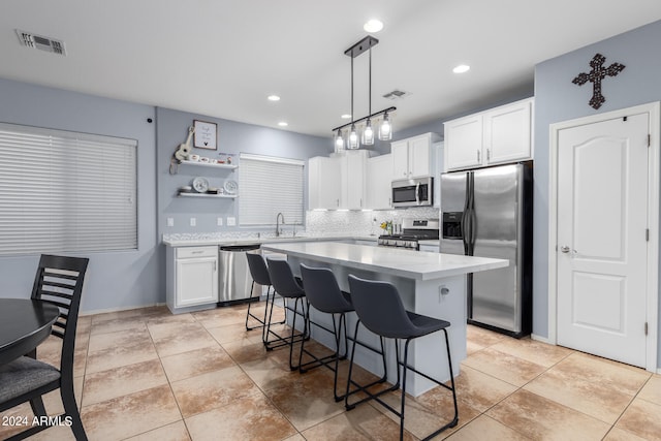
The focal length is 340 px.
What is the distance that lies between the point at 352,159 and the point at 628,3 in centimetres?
409

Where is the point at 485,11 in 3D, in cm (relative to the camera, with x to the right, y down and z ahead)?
(114, -154, 249)

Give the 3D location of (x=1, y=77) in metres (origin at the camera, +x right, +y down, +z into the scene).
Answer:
(-3.57, -1.55, 3.67)

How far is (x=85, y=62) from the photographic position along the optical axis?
3289 millimetres

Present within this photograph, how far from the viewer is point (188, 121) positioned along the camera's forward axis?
484 cm

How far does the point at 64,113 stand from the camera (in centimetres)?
404

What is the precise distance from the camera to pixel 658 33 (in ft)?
8.54

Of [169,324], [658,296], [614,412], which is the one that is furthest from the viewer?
[169,324]

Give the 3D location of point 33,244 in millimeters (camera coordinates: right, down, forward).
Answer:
(-3456, 276, 3938)

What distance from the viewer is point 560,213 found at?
10.4ft

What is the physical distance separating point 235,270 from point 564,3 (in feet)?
14.2

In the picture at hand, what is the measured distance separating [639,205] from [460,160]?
1770 mm

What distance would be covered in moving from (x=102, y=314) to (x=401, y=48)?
4.57 meters

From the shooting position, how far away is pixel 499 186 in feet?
11.5

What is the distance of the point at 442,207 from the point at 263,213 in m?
2.92

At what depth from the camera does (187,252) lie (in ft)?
14.0

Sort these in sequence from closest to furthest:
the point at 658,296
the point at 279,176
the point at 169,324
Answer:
the point at 658,296 → the point at 169,324 → the point at 279,176

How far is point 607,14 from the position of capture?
2.51 metres

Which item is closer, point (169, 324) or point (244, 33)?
point (244, 33)

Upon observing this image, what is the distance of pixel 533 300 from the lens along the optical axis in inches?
133

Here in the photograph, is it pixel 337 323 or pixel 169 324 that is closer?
pixel 337 323

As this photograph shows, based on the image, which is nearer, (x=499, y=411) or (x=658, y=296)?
(x=499, y=411)

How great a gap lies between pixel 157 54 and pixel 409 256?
9.51 ft
